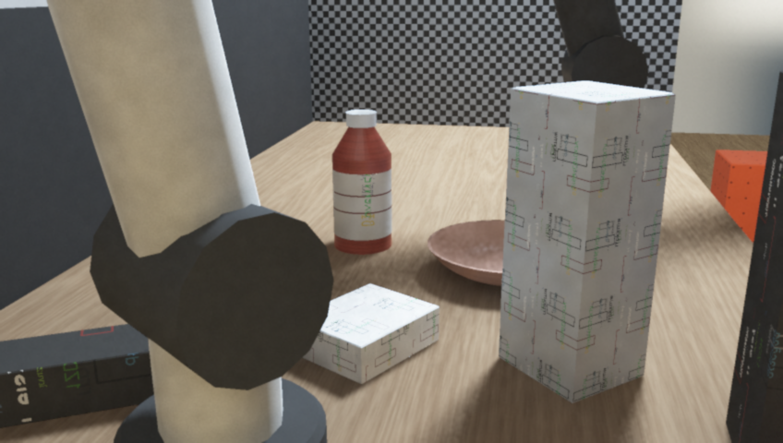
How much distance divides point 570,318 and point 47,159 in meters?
0.485

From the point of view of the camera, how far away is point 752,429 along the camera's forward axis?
1.288 ft

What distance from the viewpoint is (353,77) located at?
1.438 m

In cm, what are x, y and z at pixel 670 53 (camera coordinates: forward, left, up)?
(131.9, -49.6, 29.8)

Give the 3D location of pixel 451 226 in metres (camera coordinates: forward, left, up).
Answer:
(0.743, -0.061, -0.005)

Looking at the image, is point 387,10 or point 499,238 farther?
point 387,10

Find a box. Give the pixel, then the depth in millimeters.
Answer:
(373, 332), 514 millimeters

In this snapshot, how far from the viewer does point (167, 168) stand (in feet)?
1.034

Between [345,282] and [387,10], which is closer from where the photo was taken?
[345,282]

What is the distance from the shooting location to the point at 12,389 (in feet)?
1.473

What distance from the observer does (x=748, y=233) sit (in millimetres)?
2757

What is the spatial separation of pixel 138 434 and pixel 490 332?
0.931 feet

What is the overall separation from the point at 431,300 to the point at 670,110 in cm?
26.5

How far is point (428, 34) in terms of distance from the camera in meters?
1.387

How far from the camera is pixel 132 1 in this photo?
0.943ft

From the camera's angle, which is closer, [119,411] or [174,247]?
[174,247]

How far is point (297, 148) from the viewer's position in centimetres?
123.6

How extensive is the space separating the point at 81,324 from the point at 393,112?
935 mm
